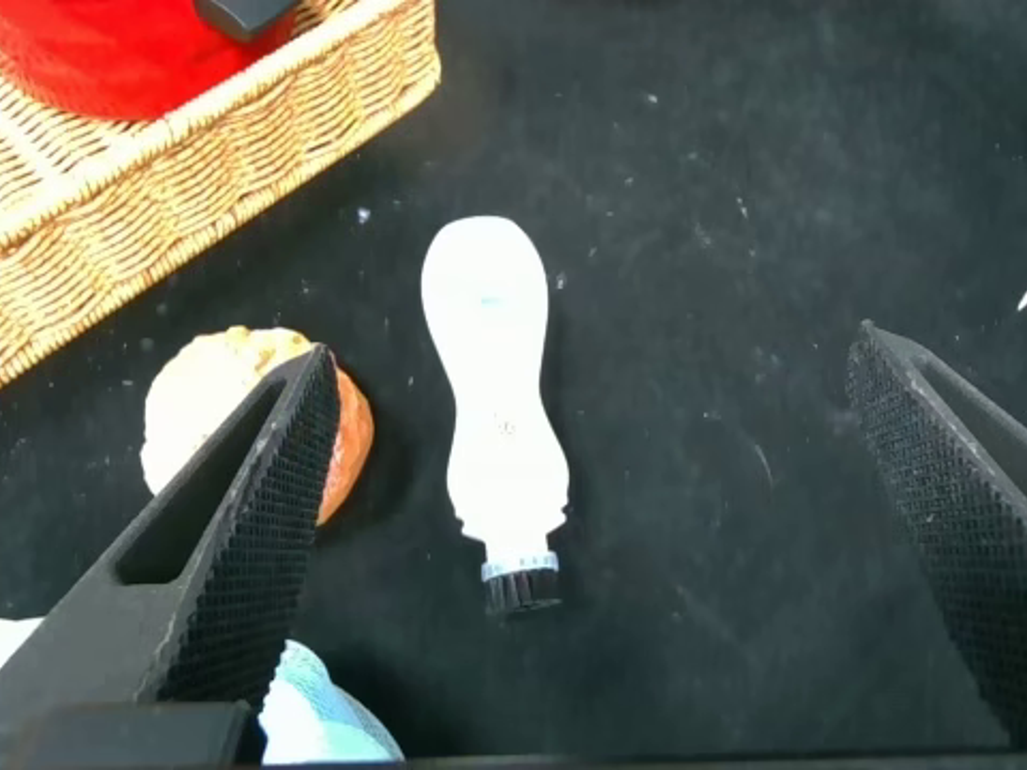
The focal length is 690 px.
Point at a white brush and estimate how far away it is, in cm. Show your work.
Location: (497, 407)
Edge pixels: (475, 216), (522, 609)
Span in pixels = √((522 - 475)² + (609 - 216)²) = 396 px
Real span ≈ 14.8 cm
Distance = focal length × real span / span in pixels = 690 × 14.8 / 396 = 25.8 cm
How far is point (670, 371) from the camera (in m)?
0.294
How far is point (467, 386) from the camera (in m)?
0.248
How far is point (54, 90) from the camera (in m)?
0.281
